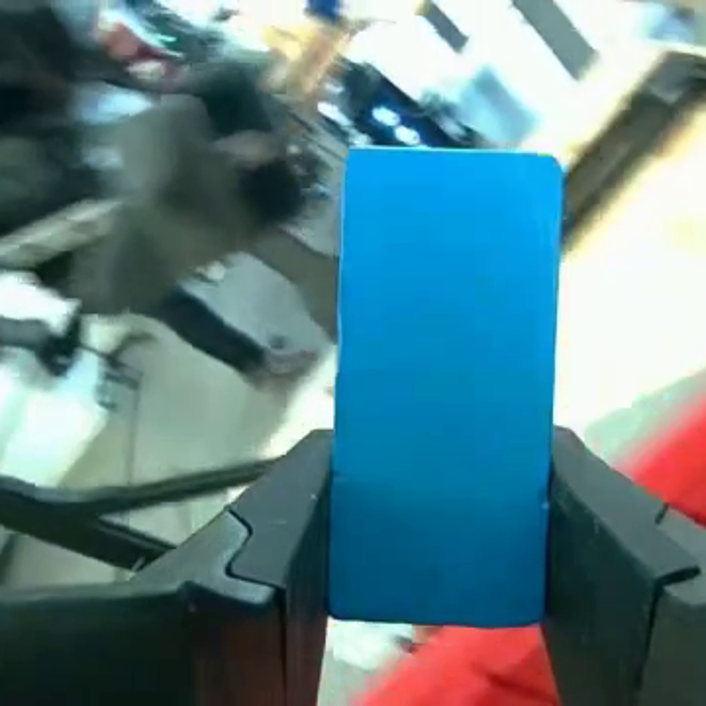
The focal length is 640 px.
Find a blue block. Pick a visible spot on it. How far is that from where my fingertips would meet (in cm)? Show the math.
Where the fingertips would meet: pixel (437, 463), depth ≈ 10.9 cm
Blue block: pixel (452, 212), depth ≈ 8.3 cm
Forward = object depth - fingertip depth = 8.3 - 10.9 = -2.6 cm
Right of the fingertips ≈ -0.1 cm
Down from the fingertips ≈ -3.7 cm
Total distance = √(forward² + right² + down²) = √((-2.6)² + (-0.1)² + (-3.7)²) = 4.5 cm
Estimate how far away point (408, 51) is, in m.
2.651
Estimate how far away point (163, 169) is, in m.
0.194
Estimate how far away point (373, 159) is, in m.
0.083
